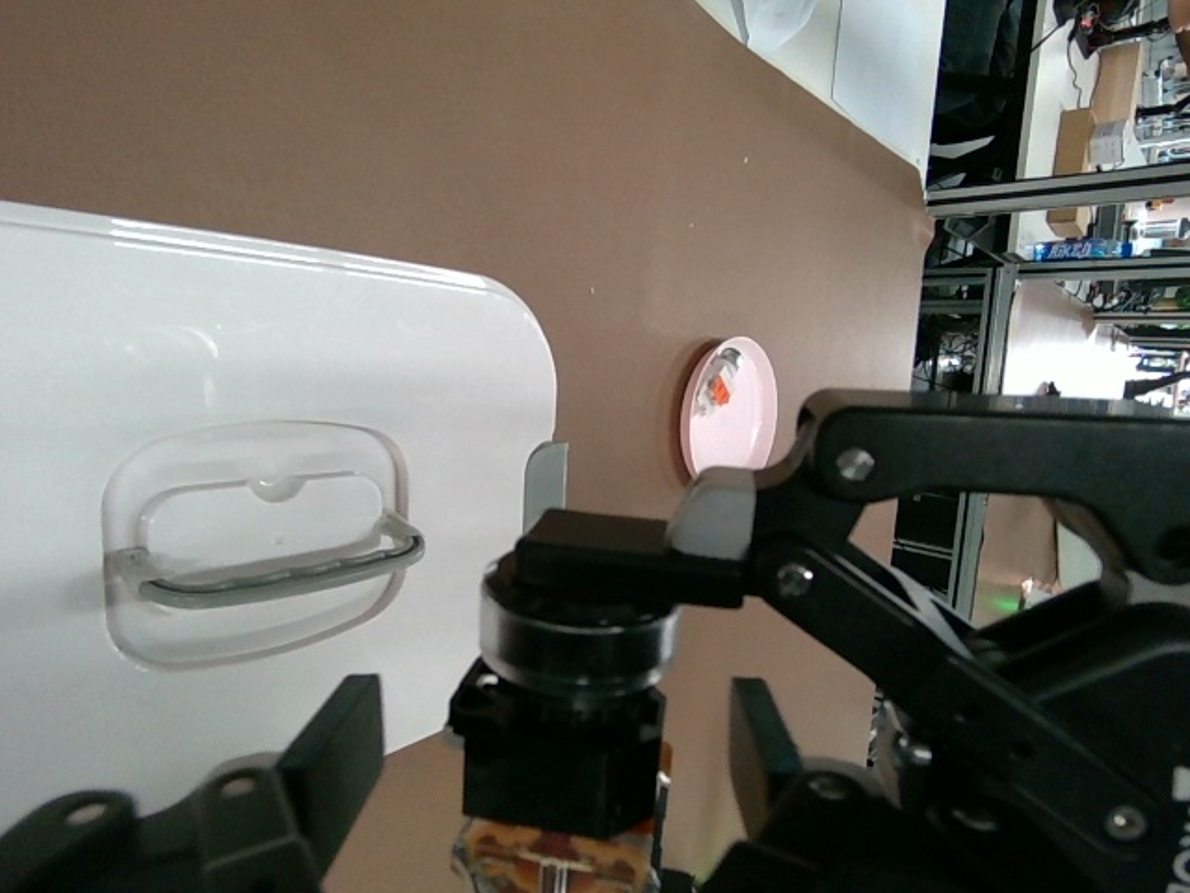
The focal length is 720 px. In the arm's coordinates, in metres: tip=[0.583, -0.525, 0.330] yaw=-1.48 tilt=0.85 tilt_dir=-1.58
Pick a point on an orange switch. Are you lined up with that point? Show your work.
Orange switch: pixel (562, 854)
Where the gripper would land if lowered vertically: (555, 727)
Gap right in the picture ≈ -0.011 m
Gap up in the picture ≈ -0.020 m
Picture right, in the arm's axes = (cos(yaw), sin(yaw)) = (cos(-1.48), sin(-1.48)) = (0.091, -0.996)
Picture up, in the arm's axes = (-sin(yaw), cos(yaw)) = (0.996, 0.091)
Move = gap right × picture right + gap up × picture up = -0.011 × (0.091, -0.996) + (-0.020) × (0.996, 0.091) = (-0.021, 0.009) m
Target = tip + move = (0.583, -0.525) + (-0.021, 0.009) = (0.562, -0.516) m
Distance to move = √((-0.021)² + 0.009²) = 0.023 m
Lined up (within 0.02 m)? 0.023 ≥ 0.02, so no
